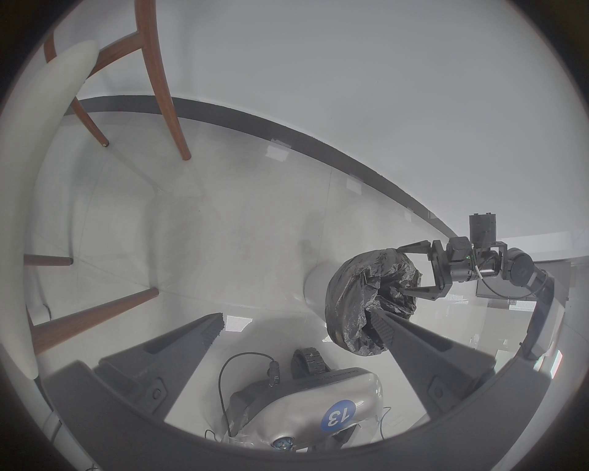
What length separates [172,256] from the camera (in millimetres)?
361

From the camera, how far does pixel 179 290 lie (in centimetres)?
36.0

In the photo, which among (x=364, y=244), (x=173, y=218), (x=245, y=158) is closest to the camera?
(x=173, y=218)

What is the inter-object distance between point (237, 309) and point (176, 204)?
0.341 m

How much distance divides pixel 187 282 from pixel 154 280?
101 mm

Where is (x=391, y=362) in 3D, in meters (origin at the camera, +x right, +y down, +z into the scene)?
(0.523, 0.683, 0.629)

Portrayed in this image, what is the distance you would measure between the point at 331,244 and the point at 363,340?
32.4 centimetres

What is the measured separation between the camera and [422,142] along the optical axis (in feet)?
1.094

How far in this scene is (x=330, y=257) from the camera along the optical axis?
53.0 centimetres

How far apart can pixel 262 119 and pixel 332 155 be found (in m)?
0.261

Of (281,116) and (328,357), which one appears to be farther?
(328,357)

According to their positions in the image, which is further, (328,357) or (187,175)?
(328,357)

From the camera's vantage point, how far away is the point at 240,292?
1.376 feet

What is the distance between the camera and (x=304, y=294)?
483 mm

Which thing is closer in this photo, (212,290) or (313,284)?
(212,290)

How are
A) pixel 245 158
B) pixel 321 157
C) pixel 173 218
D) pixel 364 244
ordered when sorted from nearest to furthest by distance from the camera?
pixel 173 218
pixel 245 158
pixel 321 157
pixel 364 244

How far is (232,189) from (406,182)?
0.639 meters

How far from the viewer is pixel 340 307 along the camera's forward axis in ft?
0.872

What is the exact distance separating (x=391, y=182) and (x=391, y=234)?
0.780 ft

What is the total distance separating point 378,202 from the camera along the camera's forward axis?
64.3 cm

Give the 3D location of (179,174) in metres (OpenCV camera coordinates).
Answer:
(-0.331, -0.178, 0.380)

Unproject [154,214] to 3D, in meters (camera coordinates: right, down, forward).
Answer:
(-0.388, -0.062, 0.348)

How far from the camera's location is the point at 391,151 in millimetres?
410
